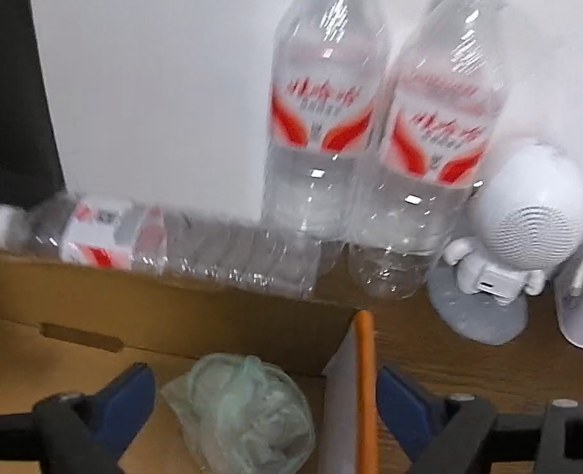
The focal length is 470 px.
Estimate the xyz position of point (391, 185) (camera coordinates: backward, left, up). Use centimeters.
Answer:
(-27.1, -5.8, 3.0)

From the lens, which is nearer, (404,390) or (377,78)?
(404,390)

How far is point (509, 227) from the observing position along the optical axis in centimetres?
25.8

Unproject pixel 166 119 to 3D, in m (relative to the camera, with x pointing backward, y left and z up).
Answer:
(-0.325, 0.088, 0.085)

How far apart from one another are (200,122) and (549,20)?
0.797 feet

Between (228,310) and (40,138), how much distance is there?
213 mm

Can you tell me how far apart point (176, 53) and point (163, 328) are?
17.5 cm

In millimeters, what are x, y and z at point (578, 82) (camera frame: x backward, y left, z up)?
(-258, -188, 102)

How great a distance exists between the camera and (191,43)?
283 millimetres

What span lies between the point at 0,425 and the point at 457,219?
280mm

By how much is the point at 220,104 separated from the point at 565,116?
236mm

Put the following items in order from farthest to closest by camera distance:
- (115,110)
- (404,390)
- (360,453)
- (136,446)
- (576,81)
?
(115,110)
(576,81)
(136,446)
(360,453)
(404,390)

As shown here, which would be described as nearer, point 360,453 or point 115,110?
point 360,453

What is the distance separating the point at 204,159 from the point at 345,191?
116 millimetres

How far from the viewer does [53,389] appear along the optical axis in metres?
0.25

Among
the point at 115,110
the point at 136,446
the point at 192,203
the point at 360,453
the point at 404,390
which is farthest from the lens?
the point at 192,203

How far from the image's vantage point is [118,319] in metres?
0.26

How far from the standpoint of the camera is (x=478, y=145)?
0.24 m

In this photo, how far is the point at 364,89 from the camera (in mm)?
235

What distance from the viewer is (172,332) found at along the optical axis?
10.19 inches

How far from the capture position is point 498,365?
11.77 inches

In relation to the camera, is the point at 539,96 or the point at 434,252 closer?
the point at 539,96

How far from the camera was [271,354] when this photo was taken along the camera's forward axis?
0.26 metres
